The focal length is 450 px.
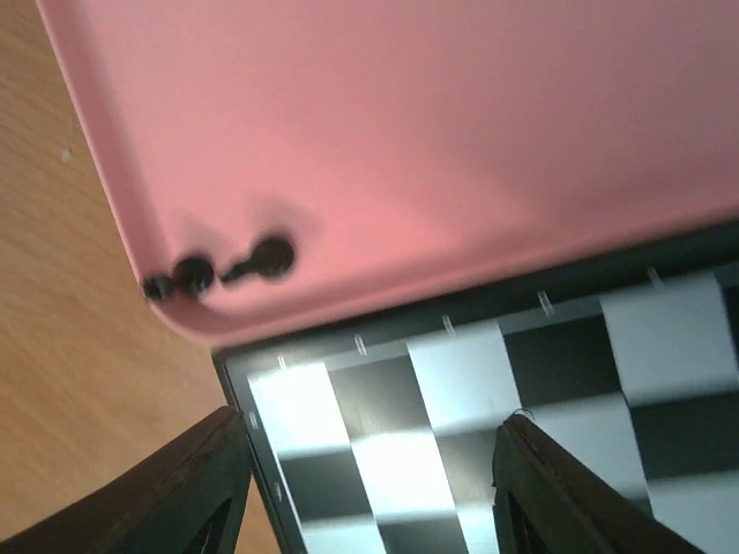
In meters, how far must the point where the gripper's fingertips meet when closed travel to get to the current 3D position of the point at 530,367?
0.07

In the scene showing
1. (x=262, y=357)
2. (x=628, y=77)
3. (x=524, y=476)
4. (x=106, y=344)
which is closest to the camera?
(x=524, y=476)

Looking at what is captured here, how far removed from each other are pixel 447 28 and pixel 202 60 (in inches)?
3.58

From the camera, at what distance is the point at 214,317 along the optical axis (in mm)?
183

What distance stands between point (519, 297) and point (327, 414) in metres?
0.08

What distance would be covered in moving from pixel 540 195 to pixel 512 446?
92 millimetres

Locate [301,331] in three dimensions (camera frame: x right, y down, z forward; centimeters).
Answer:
(-2.5, 2.0, 16.6)

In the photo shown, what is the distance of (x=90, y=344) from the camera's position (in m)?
0.21

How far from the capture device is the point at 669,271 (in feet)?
0.43

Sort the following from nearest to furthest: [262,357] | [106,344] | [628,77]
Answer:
[628,77] → [262,357] → [106,344]

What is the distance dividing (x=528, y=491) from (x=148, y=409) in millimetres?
185

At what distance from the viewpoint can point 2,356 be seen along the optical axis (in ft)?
0.73

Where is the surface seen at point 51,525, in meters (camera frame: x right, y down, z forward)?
(-0.038, 0.030, 0.053)

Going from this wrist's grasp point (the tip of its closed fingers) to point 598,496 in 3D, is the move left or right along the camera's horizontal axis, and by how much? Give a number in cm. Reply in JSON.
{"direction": "right", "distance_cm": 3.0}

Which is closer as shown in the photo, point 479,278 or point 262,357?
point 479,278

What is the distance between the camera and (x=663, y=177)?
0.14 m

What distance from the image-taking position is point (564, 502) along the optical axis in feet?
0.20

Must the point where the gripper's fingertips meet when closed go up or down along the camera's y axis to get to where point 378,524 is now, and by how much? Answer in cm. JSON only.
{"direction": "down", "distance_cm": 6.1}

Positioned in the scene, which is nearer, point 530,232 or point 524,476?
point 524,476

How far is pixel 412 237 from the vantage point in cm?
16.2

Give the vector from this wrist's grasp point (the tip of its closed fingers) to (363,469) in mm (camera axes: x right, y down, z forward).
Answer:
(-4, 38, 73)

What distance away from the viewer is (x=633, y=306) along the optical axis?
0.447ft

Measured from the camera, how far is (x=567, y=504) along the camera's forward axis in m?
0.06

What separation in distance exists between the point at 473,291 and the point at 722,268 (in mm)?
71

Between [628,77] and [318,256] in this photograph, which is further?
[318,256]

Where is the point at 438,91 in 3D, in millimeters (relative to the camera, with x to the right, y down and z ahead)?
(23, -62, 151)

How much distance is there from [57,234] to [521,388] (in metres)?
0.20
